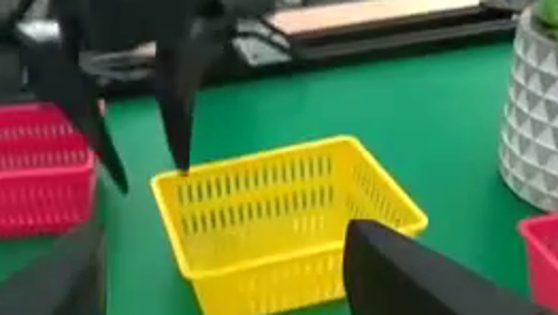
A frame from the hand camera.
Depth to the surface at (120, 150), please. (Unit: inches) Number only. 24.2
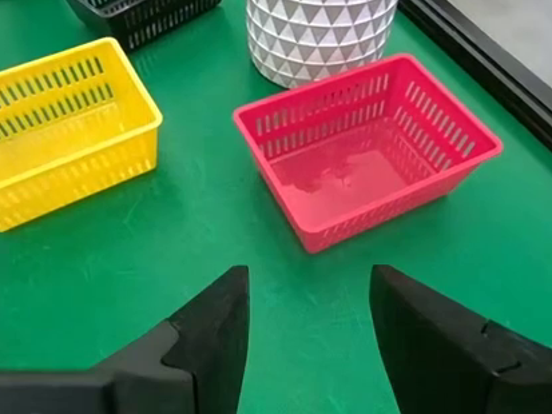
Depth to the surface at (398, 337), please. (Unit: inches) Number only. 3.5
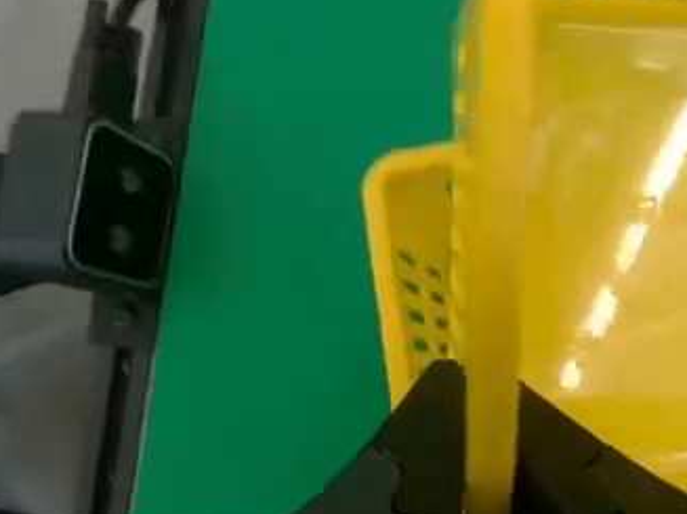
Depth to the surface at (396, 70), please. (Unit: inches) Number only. 8.6
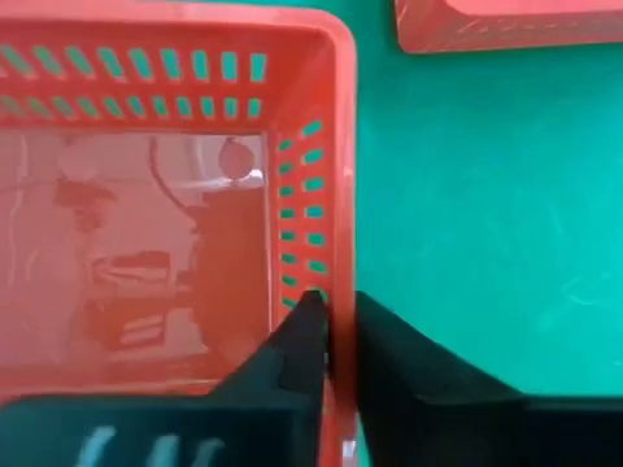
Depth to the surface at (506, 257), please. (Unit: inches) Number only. 6.2
